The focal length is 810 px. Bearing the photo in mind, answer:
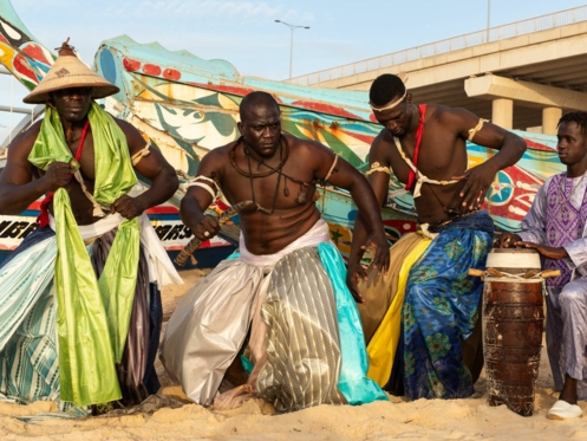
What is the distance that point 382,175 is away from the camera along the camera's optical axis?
4.75 meters

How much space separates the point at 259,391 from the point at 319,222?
3.28 feet

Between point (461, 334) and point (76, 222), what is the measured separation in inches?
81.9

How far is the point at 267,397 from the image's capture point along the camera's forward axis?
408cm

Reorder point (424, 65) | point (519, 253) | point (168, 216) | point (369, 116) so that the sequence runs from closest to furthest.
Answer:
1. point (519, 253)
2. point (369, 116)
3. point (168, 216)
4. point (424, 65)

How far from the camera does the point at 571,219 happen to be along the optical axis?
4.23 meters

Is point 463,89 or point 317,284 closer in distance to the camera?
point 317,284

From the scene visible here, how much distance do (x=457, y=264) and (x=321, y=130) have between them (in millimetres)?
2693

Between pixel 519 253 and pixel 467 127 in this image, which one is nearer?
pixel 519 253

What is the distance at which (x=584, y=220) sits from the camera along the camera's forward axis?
13.7ft

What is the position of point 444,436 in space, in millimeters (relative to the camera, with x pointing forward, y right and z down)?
(3265, 613, 876)

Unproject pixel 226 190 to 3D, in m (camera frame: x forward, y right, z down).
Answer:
(4.51, -0.38, -0.17)

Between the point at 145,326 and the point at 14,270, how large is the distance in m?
0.71

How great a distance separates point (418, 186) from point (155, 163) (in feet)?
4.95

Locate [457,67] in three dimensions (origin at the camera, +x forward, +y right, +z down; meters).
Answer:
(23.66, 4.83, -4.48)

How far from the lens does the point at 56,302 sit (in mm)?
4009

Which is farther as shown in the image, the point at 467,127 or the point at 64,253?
the point at 467,127

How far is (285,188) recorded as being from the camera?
14.3ft

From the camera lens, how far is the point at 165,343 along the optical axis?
172 inches

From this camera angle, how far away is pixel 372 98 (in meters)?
4.50

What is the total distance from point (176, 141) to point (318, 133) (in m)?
1.19

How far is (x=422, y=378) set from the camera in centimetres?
420

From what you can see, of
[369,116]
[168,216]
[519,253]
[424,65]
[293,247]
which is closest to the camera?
[519,253]
